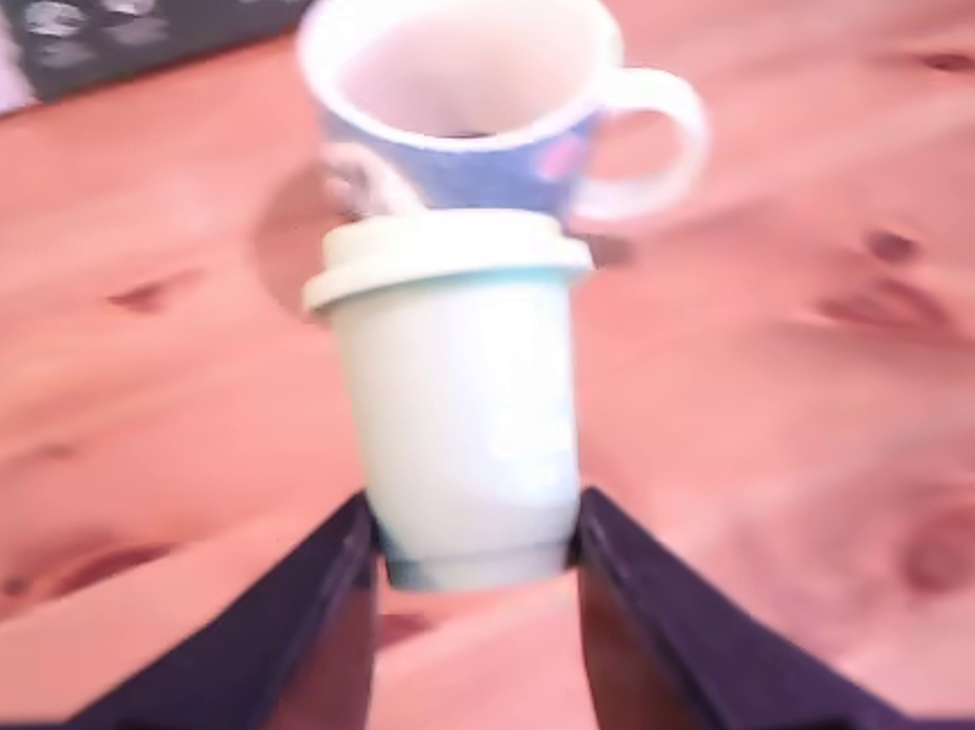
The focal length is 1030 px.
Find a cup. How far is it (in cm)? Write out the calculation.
Location: (447, 304)
Endpoints: (447, 211), (447, 590)
Size in the image = 590 - 211 = 379 px
Physical size ≈ 4.2 cm
Depth = focal length × physical size / size in the image = 1030 × 4.2 / 379 = 11.4 cm
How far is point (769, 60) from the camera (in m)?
0.391
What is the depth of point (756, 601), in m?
0.256
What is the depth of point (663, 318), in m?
0.313
